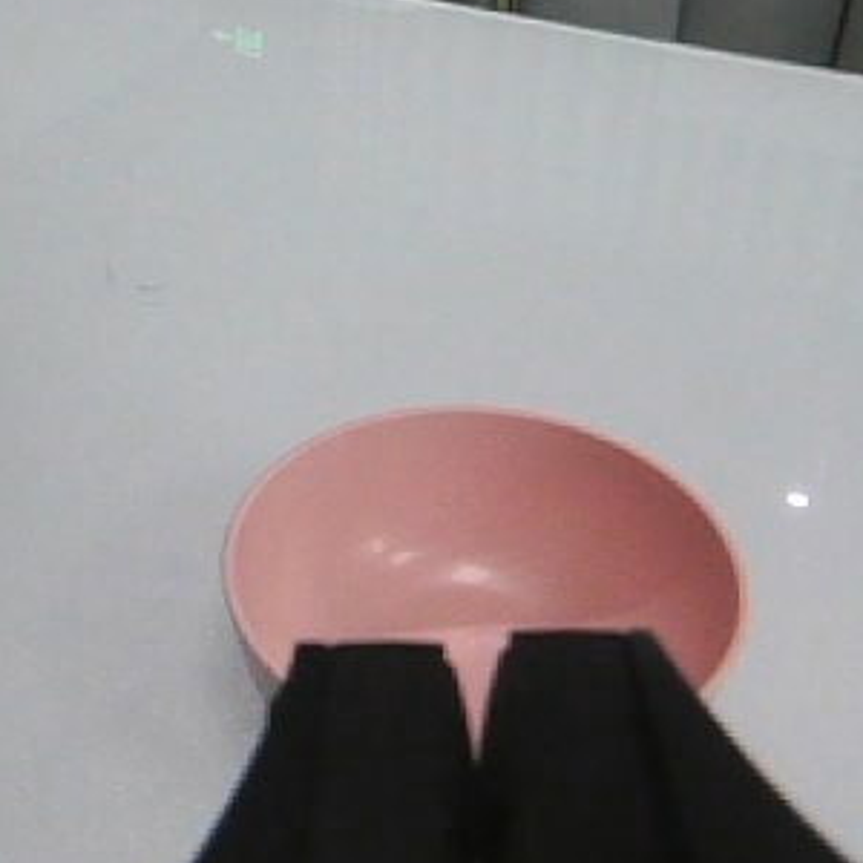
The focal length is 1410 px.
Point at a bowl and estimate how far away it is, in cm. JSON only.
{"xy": [461, 527], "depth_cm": 42.5}
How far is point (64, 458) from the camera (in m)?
0.482
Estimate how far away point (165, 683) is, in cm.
40.1
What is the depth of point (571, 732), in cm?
10.3
